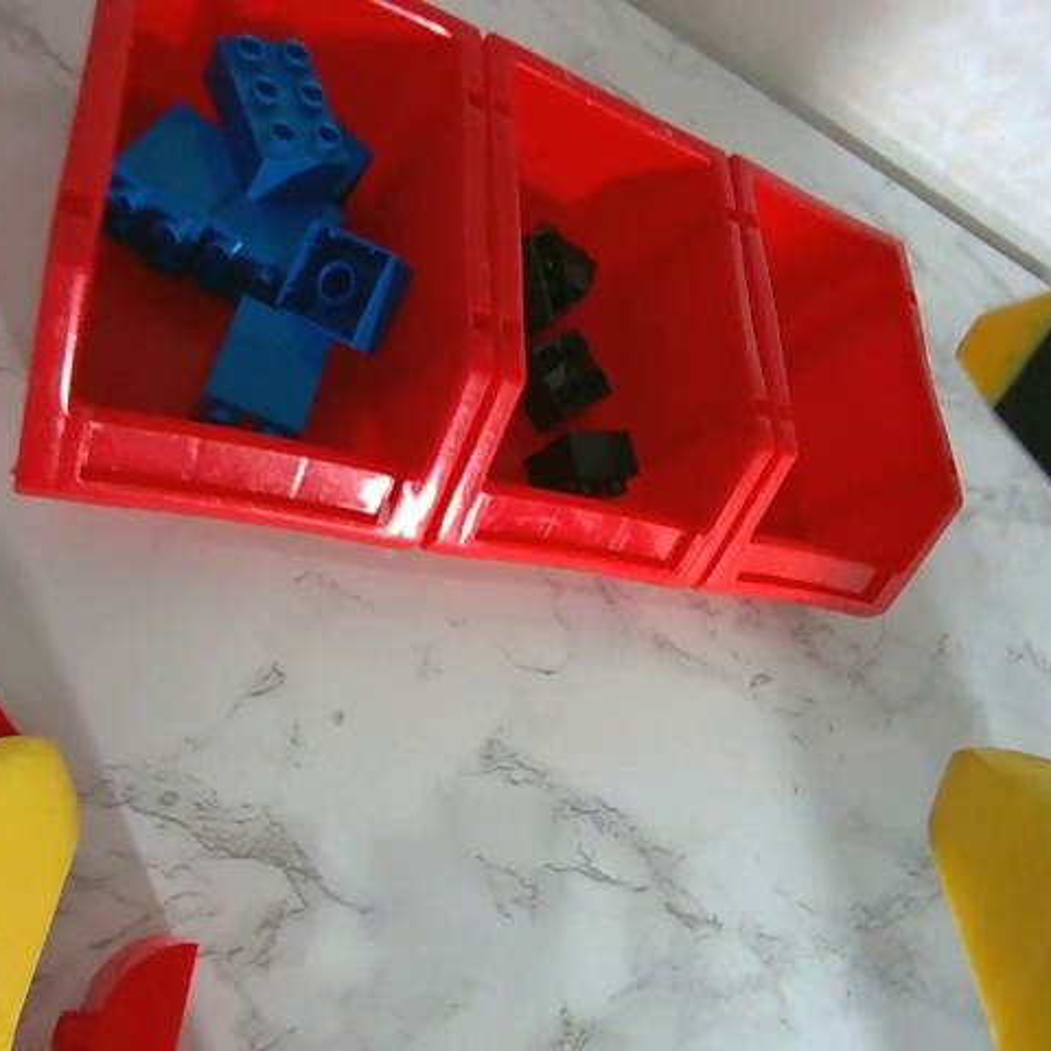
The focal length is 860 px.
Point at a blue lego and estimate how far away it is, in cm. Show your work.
Location: (285, 136)
Endpoints: (227, 136), (326, 102)
Size in pixels = √((326 − 227)² + (136 − 102)²) = 105 px
Real size ≈ 3.4 cm
Distance from the camera = focal length × real size ÷ size in pixels = 860 × 3.4 ÷ 105 = 27.8 cm
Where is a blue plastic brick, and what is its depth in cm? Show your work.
Location: (344, 285)
Endpoints: (293, 263), (397, 310)
Size in pixels = √((397 − 293)² + (310 − 263)²) = 114 px
Real size ≈ 3.7 cm
Distance from the camera = focal length × real size ÷ size in pixels = 860 × 3.7 ÷ 114 = 27.9 cm
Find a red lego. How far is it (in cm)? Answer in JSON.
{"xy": [139, 990], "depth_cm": 20.3}
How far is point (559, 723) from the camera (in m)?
0.325
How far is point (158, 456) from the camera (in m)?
0.237
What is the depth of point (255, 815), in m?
0.258
